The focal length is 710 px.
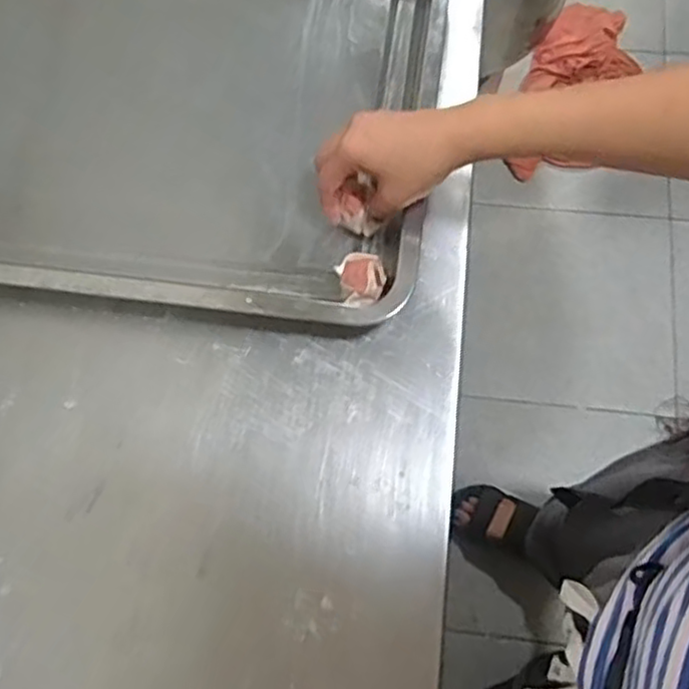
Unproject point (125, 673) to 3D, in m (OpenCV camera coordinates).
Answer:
(-0.148, 0.221, 0.510)

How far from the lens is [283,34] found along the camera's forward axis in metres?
0.636

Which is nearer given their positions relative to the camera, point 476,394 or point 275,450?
point 275,450

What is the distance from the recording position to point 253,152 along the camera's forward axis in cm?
62.6

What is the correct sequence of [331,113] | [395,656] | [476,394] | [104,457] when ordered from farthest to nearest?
[476,394] → [331,113] → [104,457] → [395,656]

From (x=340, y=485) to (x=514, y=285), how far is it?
3.054ft

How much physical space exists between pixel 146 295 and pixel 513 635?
968mm

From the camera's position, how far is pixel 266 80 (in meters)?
0.632

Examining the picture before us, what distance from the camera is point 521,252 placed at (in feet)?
4.487

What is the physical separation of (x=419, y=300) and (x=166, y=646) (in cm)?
30.5

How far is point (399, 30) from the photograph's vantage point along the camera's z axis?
2.043ft

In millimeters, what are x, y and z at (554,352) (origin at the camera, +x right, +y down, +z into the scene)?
(401, 14, 1359)

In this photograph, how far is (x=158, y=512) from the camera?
537 millimetres

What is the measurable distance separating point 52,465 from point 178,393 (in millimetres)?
103

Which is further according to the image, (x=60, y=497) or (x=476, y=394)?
(x=476, y=394)

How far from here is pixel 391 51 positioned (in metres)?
0.624

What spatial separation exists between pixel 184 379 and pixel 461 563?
86.5 centimetres

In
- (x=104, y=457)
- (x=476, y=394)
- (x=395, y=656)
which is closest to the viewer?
(x=395, y=656)

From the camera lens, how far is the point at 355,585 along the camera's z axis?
0.509 meters

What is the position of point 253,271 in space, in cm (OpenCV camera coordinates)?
(-7.3, -5.9, 56.8)

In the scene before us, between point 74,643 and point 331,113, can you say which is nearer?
point 74,643

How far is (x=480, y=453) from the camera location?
131.9cm
